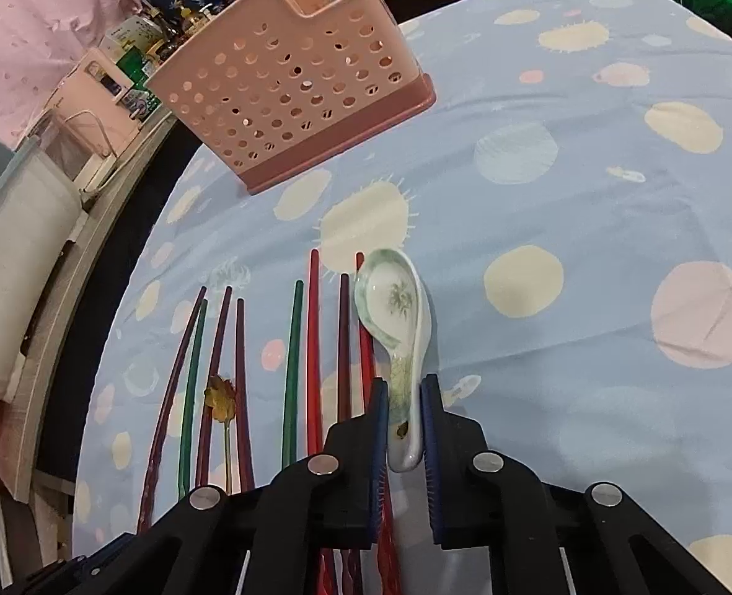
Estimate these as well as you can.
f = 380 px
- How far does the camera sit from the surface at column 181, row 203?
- 44.2cm
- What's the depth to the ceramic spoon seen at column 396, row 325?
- 15.4cm
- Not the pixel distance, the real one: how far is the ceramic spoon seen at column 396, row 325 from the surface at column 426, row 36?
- 35.5cm
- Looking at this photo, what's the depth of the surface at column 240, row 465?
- 18.2cm
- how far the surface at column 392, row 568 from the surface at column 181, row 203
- 46.1cm
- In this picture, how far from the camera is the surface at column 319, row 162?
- 29.4cm
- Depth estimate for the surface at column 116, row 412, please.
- 29.1cm
